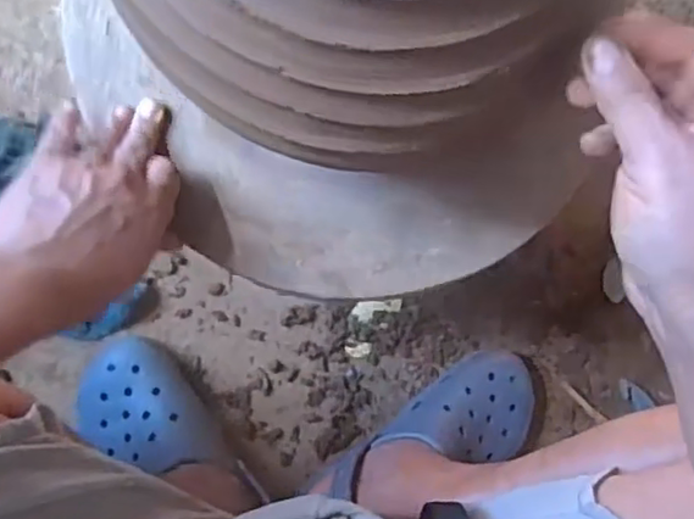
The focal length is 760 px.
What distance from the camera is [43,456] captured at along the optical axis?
0.479m

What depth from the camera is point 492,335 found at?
0.806 metres

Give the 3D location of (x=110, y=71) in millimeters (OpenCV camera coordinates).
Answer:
(-158, -129, 545)

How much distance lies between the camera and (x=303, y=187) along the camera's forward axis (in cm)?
54.0

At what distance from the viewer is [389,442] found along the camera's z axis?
693 millimetres

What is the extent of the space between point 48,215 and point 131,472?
179 millimetres

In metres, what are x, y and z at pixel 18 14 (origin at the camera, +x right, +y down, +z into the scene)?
(-0.327, -0.249, 0.821)

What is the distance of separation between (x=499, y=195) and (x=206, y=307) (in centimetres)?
37.2

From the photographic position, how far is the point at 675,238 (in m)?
0.305

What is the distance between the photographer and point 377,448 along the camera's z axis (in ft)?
2.272

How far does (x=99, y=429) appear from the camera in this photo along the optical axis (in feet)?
2.406

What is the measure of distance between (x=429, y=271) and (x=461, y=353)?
270 millimetres

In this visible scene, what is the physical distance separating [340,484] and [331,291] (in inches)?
8.42

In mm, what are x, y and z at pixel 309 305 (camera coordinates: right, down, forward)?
(-35, 48, 796)

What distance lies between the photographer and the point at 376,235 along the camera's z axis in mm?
542

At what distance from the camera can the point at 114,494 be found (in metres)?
0.499

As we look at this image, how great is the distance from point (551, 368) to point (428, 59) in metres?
0.553
